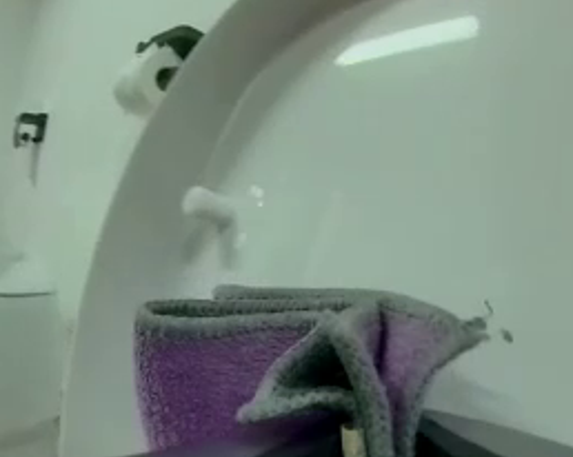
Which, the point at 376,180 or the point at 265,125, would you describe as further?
the point at 265,125

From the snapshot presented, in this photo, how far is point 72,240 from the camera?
1.012 metres

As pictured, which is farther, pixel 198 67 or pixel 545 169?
pixel 198 67

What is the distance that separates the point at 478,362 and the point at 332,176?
0.292 feet

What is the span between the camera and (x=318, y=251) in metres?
0.131

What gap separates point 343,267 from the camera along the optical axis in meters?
0.122

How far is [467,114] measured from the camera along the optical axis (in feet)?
0.326

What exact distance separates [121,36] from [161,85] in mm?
519

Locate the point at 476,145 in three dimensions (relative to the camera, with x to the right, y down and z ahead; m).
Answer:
(0.060, -0.028, 0.096)

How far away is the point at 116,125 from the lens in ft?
2.769

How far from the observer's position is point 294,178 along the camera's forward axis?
0.147 metres

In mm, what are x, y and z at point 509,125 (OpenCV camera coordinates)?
(69, -35, 89)

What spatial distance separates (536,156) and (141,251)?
189mm

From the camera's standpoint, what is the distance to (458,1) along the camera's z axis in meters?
0.108

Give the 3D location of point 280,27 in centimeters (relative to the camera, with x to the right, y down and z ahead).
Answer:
(-0.7, -10.4, 16.5)

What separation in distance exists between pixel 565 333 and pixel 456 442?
0.043 m

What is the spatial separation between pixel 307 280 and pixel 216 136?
0.100 meters

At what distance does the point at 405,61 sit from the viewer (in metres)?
0.120

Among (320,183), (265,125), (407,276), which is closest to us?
(407,276)

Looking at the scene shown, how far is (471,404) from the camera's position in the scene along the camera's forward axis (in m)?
0.091

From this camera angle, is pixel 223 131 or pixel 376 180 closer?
pixel 376 180

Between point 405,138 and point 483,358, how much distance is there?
8.3 centimetres

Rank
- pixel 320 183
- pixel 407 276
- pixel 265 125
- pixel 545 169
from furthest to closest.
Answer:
pixel 265 125 > pixel 320 183 > pixel 407 276 > pixel 545 169
